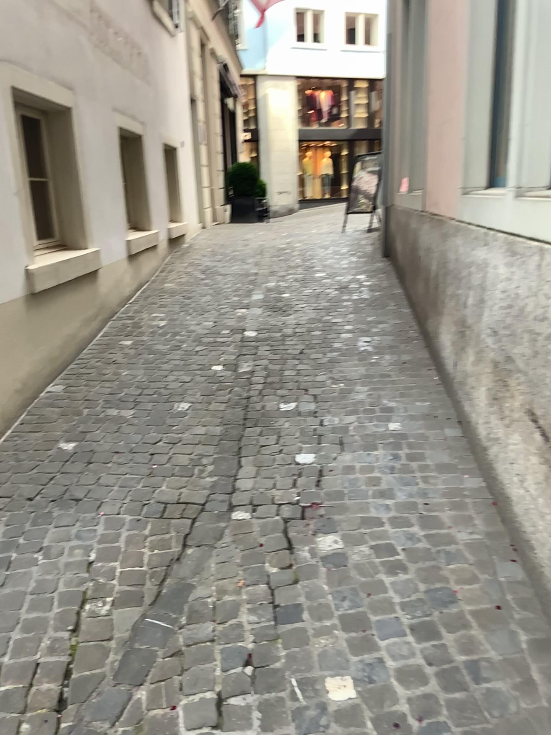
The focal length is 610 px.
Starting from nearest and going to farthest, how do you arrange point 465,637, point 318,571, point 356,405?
point 465,637 → point 318,571 → point 356,405

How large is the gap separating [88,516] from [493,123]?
2.81m

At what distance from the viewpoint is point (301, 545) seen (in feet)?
7.87

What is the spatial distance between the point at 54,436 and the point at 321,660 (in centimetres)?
207

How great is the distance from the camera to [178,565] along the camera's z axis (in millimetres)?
2359

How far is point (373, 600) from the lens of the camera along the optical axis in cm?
207

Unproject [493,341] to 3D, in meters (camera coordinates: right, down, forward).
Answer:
(0.88, -0.07, 2.46)

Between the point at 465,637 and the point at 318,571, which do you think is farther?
the point at 318,571

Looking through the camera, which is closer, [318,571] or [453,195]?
[318,571]

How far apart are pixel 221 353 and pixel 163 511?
203cm

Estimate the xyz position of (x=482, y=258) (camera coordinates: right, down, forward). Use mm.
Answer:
(910, -442, 2672)

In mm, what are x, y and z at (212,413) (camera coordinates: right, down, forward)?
(-366, 319, 3605)

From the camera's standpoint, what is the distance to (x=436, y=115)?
3.95 metres

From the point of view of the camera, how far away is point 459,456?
9.63ft

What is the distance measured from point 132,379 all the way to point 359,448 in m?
1.77

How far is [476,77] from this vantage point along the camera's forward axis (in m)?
3.33

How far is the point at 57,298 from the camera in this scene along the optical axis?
4.28 meters

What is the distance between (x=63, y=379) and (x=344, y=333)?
2.15 metres

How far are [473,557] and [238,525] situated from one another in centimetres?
94

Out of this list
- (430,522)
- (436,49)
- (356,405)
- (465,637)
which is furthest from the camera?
(436,49)

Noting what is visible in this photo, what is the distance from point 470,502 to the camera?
8.42 ft

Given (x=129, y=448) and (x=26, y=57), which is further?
(x=26, y=57)

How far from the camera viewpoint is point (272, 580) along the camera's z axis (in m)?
2.22
